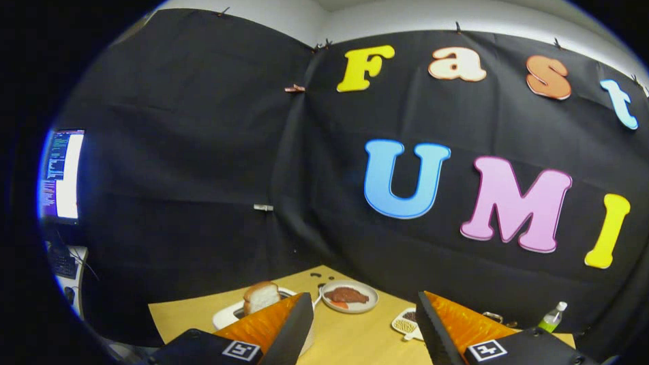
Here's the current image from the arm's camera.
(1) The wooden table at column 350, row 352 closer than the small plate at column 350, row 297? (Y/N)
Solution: Y
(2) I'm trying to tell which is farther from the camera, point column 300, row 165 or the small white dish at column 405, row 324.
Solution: point column 300, row 165
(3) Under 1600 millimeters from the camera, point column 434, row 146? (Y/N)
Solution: Y
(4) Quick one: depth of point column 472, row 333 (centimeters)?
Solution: roughly 6.3 centimeters
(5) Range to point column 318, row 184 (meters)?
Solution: roughly 1.002 meters
